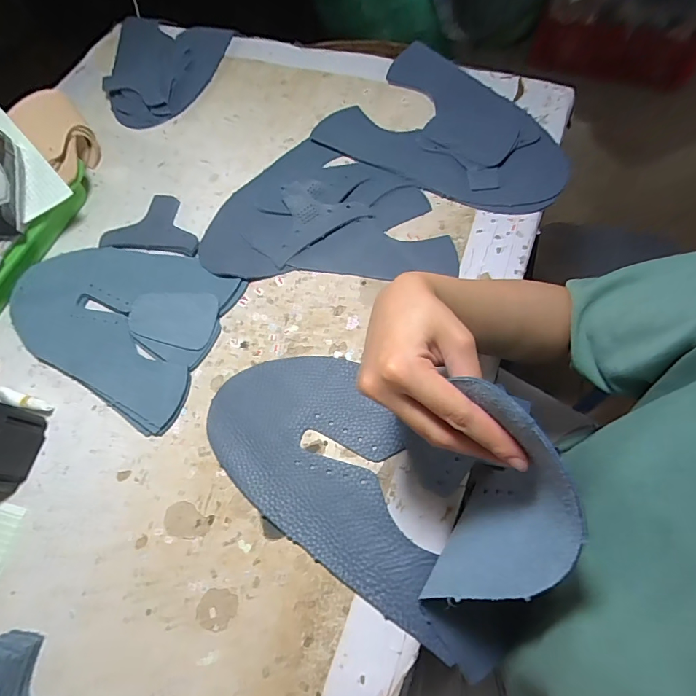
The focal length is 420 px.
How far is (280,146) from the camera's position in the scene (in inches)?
21.33

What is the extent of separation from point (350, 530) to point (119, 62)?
74.4 centimetres

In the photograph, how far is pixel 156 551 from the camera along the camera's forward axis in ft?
1.220

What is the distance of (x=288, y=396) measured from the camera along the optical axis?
41.7cm

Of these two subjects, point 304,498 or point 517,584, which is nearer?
point 517,584

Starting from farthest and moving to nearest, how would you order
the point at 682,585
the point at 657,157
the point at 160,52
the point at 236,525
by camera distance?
1. the point at 657,157
2. the point at 160,52
3. the point at 236,525
4. the point at 682,585

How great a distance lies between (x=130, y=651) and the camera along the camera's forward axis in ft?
1.132

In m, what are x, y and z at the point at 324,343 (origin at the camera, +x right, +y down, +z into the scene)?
(-0.024, -0.004, 0.434)

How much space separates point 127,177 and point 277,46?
289 millimetres

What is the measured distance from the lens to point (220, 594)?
0.353 metres

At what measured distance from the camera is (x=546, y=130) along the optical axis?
19.74 inches

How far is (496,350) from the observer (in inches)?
13.97

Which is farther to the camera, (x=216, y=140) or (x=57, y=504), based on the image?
(x=216, y=140)

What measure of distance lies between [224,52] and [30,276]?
433 millimetres

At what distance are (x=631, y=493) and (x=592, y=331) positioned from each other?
0.504 ft

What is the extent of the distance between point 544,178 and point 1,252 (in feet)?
1.980

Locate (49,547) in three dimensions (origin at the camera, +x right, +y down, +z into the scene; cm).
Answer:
(-27.0, 18.1, 38.3)

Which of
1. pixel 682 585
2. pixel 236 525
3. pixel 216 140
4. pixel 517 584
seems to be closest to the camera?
pixel 682 585

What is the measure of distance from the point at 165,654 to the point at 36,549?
0.155m

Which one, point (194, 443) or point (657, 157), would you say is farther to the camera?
point (657, 157)

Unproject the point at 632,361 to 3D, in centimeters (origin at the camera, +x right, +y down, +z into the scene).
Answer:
(21.4, 1.1, 31.8)

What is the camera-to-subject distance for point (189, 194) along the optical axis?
0.533 metres

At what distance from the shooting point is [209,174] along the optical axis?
543 millimetres
